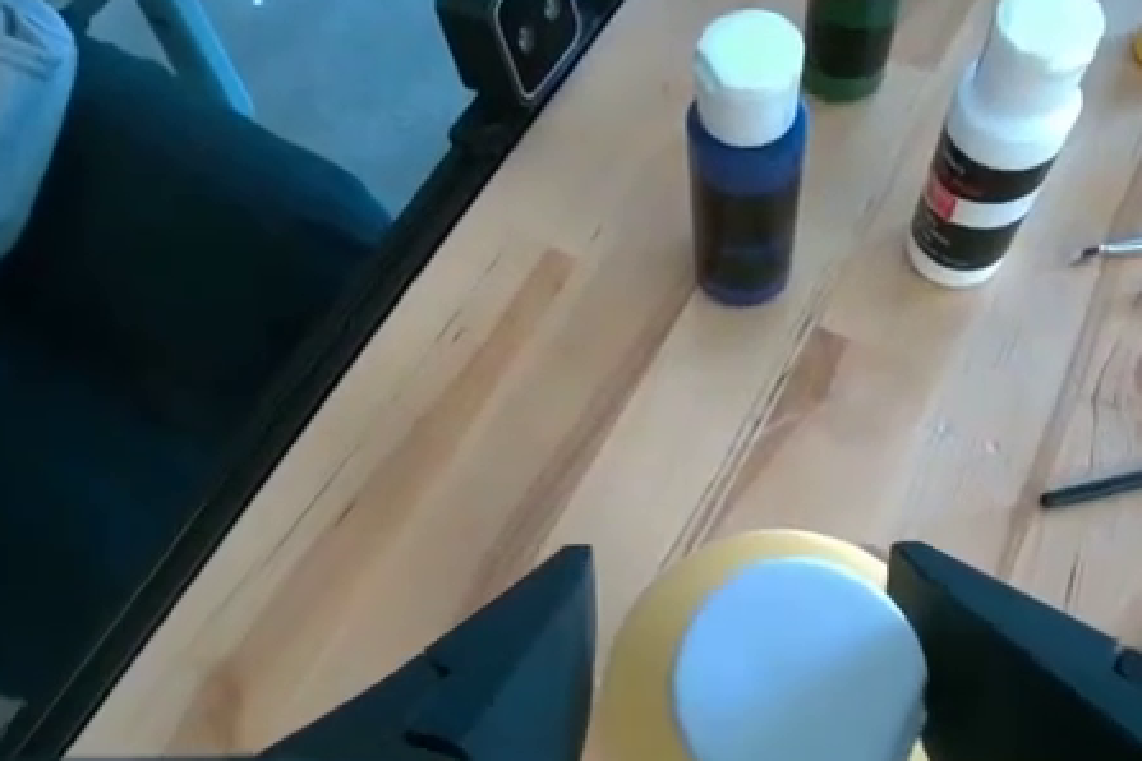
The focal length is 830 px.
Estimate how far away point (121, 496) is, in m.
0.392
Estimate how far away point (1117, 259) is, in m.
0.290
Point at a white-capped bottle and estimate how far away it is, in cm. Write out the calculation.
Position in the image: (1015, 108)
Endpoints: (951, 107), (1055, 157)
Size in the image = √((1055 − 951)² + (157 − 107)²) = 115 px
True size ≈ 3.2 cm
Depth = focal length × true size ÷ size in the image = 830 × 3.2 ÷ 115 = 23.1 cm
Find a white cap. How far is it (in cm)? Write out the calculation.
Position in the image: (749, 47)
Endpoints: (696, 79), (798, 79)
Size in the image = 798 − 696 = 102 px
True size ≈ 2.6 cm
Depth = focal length × true size ÷ size in the image = 830 × 2.6 ÷ 102 = 21.2 cm
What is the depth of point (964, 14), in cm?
33.9
